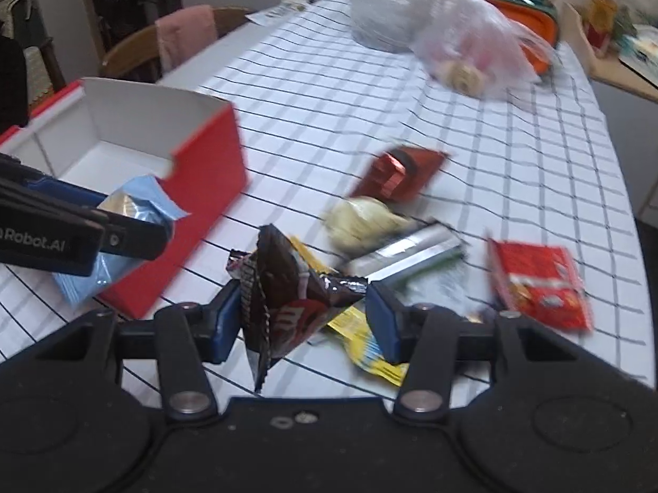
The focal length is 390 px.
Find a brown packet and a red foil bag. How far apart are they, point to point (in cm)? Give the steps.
Brown packet: pixel (288, 300), depth ~ 12.6 cm
Red foil bag: pixel (396, 177), depth ~ 36.5 cm
Offset across the image ~ 10.4 cm
Depth offset = 36.5 - 12.6 = 23.9 cm
Distance = sqrt(offset across the image**2 + depth offset**2) = sqrt(10.4**2 + 23.9**2) = 26.1 cm
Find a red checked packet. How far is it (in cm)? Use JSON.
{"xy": [537, 281], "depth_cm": 29.3}
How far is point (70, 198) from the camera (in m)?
0.186
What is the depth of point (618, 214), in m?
0.380
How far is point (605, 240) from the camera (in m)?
0.353
